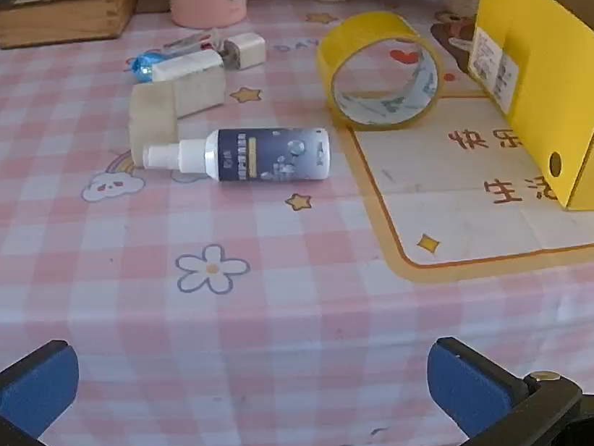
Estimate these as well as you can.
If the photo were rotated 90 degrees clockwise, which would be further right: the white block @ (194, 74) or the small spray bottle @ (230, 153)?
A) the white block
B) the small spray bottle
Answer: A
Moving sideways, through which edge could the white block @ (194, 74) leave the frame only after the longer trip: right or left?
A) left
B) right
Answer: B
